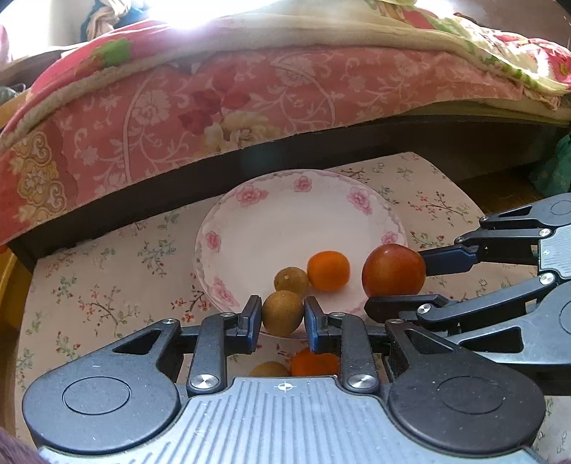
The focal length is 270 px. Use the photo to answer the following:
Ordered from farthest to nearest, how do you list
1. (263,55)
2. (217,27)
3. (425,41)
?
(425,41) → (263,55) → (217,27)

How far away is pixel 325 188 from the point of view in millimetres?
274

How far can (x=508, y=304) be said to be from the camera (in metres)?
0.078

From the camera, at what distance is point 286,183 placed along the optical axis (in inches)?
11.00

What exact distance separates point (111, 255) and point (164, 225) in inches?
2.86

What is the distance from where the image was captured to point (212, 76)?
0.236 meters

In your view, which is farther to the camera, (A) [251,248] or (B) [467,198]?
(B) [467,198]

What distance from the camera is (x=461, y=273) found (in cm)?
21.7

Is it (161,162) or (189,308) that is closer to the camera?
(189,308)

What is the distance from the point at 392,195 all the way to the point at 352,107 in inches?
4.63

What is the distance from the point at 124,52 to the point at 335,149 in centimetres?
27.7

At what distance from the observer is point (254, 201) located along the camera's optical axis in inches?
10.72

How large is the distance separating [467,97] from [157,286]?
52.5cm

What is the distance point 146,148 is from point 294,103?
17.2 centimetres

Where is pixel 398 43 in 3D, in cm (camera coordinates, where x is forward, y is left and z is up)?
(26.6, -15.3, 26.8)

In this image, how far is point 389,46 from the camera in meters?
0.269

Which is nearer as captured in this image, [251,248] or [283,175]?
[251,248]

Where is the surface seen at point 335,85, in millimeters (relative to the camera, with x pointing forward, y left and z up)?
(275, -59, 184)

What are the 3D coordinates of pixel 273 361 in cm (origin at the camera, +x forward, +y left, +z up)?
(16.9, 0.8, -8.2)

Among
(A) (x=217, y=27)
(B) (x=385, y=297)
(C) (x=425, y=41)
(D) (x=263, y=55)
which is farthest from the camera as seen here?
(C) (x=425, y=41)

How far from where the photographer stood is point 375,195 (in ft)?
0.804

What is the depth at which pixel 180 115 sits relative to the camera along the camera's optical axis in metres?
0.245
